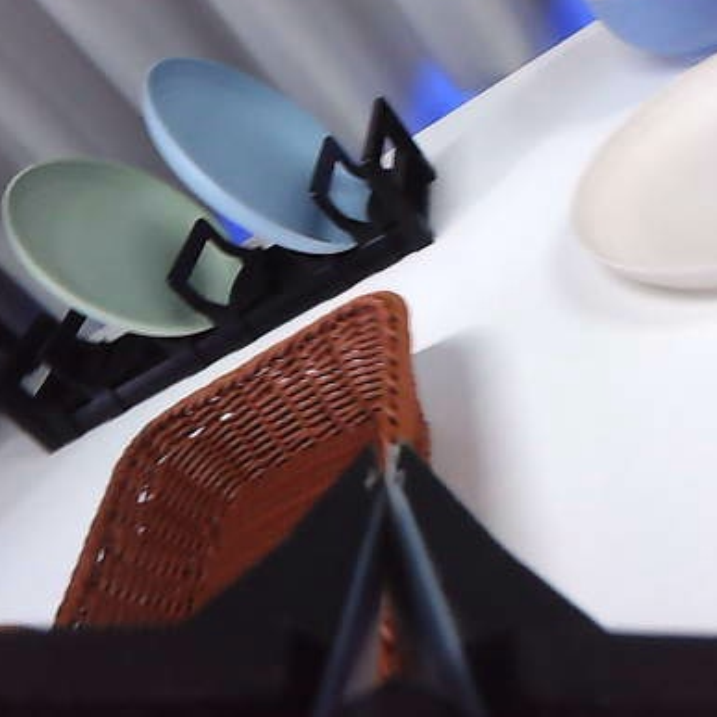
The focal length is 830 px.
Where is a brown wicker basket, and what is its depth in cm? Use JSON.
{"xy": [213, 484], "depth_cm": 49.4}
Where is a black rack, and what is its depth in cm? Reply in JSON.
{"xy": [95, 382], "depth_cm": 74.4}
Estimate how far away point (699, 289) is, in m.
0.40
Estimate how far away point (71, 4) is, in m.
0.76
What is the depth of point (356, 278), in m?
0.64
